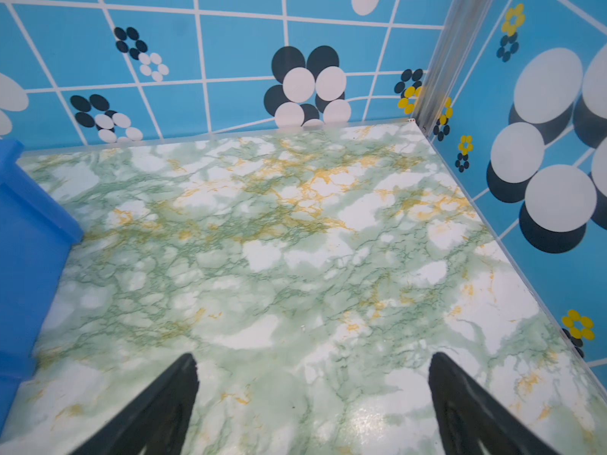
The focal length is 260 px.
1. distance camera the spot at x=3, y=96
about 36 centimeters
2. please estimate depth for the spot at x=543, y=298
about 34 centimeters
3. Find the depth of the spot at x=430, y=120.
about 49 centimeters
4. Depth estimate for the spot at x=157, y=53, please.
about 36 centimeters
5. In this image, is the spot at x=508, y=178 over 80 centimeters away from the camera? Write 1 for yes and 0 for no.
0
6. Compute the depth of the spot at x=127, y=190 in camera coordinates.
about 35 centimeters
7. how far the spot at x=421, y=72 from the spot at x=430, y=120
about 9 centimeters
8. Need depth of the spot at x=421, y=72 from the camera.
about 45 centimeters
